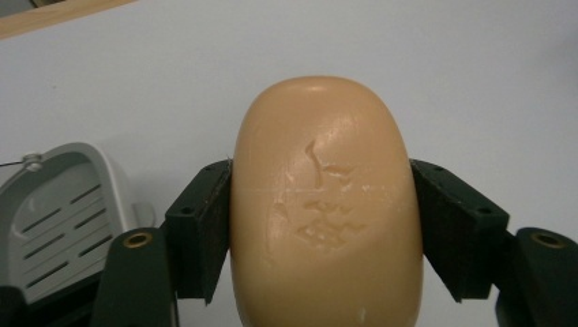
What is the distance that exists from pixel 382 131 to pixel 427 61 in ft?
0.776

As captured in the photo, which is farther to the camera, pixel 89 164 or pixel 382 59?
pixel 382 59

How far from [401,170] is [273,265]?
44mm

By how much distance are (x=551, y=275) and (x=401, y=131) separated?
197 millimetres

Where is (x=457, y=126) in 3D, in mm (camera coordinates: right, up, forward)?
(139, 31, 244)

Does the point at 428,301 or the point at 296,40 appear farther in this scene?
the point at 296,40

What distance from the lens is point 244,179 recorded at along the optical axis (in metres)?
0.082

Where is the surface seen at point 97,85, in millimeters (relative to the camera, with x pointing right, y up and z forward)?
(-167, 69, 256)

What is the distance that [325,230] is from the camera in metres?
0.074

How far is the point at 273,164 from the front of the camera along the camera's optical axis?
0.264ft

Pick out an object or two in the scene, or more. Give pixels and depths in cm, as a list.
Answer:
- grey slotted soap dish [62,205]: 16.6 cm

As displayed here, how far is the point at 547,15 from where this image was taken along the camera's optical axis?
1.053 feet

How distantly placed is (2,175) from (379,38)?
312 mm

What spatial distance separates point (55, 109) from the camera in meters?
0.242

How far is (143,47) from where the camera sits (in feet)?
0.922

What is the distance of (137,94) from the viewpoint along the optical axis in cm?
25.2

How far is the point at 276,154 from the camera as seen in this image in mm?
81

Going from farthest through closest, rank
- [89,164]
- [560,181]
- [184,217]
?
1. [560,181]
2. [89,164]
3. [184,217]
